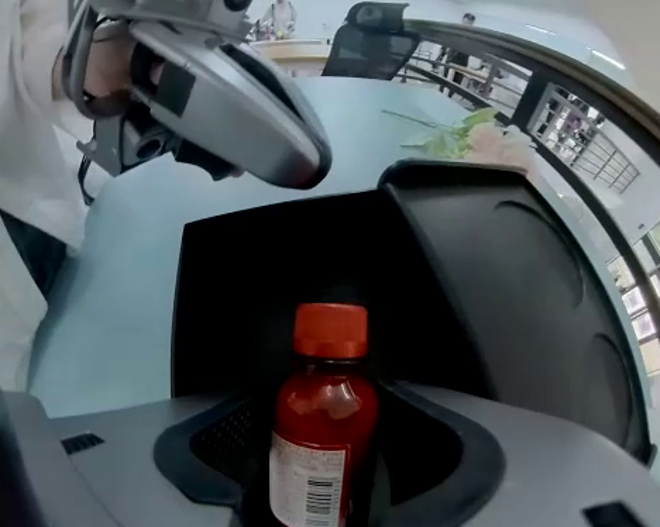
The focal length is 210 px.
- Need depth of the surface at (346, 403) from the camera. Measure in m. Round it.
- Approximately 0.06 m.
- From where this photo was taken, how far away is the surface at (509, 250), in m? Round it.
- Approximately 0.10 m.
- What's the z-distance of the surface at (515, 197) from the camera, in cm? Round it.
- Approximately 12 cm.
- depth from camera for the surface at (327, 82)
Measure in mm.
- Approximately 491 mm.
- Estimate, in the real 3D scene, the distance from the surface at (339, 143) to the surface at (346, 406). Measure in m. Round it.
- Approximately 0.31 m.
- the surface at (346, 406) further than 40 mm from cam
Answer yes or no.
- Yes.
